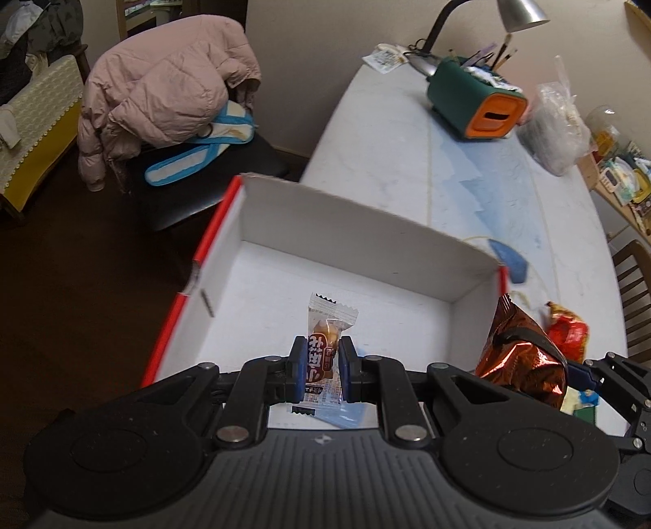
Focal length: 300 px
How far off is pixel [241, 231] from the light blue packet at [346, 414]? Write 'None' for anything that's not in the picture.
221 mm

